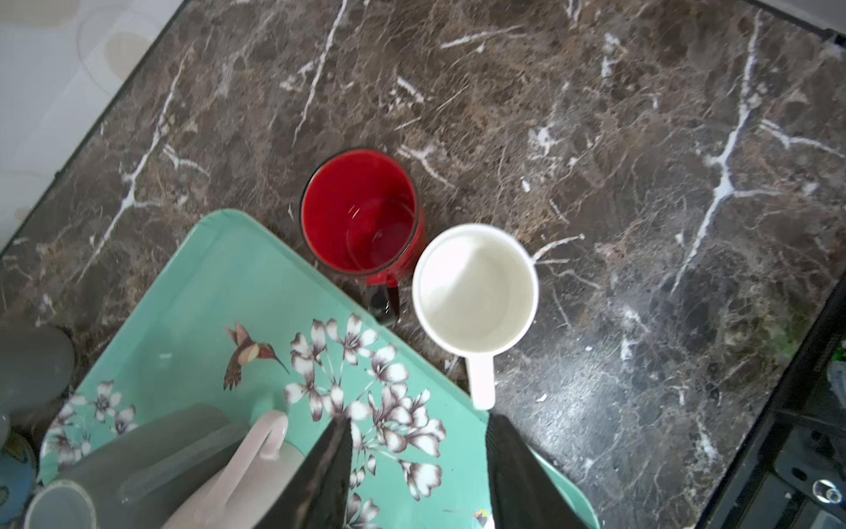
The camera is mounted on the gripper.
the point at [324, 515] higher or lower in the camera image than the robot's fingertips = lower
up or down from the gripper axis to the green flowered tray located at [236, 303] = down
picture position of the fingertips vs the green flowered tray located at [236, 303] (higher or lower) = lower
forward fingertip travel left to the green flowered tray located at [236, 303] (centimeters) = 19
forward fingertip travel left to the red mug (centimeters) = 21
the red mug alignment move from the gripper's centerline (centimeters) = left by 6, then up by 0
